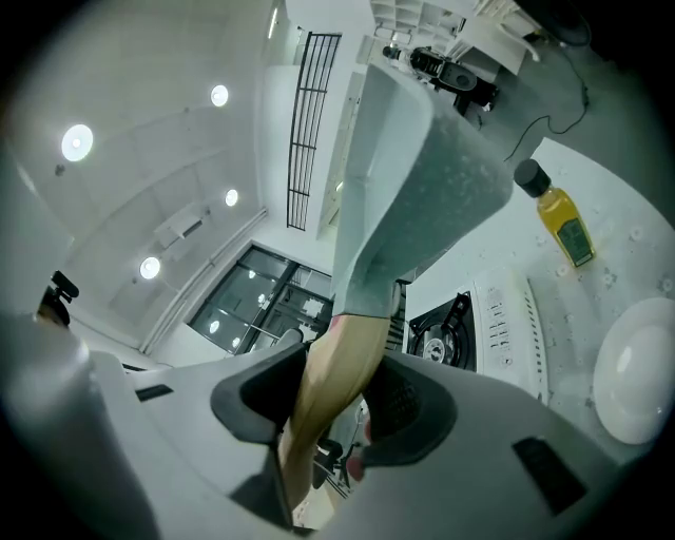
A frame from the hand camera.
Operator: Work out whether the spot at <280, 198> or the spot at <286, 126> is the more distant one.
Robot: spot at <280, 198>
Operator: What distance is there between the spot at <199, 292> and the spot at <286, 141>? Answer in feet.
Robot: 16.5
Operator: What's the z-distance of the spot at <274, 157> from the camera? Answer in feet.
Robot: 13.8
